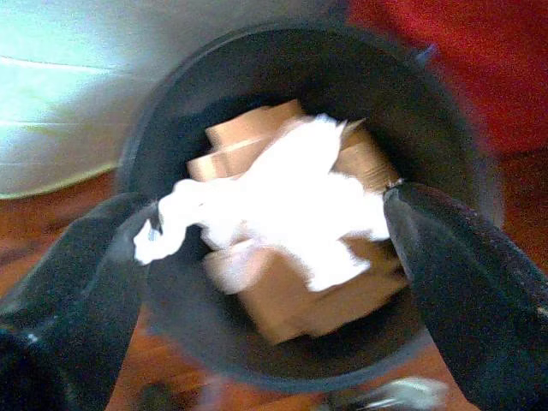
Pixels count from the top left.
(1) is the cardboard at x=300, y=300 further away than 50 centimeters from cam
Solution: no
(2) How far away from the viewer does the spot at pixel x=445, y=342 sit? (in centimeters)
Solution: The spot at pixel x=445, y=342 sits about 7.6 centimeters away.
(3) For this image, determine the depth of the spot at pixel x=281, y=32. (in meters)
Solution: I'd estimate 0.287 meters.
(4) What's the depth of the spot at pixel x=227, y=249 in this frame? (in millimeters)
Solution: Looks like 382 millimeters.
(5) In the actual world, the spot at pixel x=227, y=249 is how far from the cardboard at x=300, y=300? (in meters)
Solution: The distance is about 0.096 meters.
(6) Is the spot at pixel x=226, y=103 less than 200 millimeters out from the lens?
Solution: no
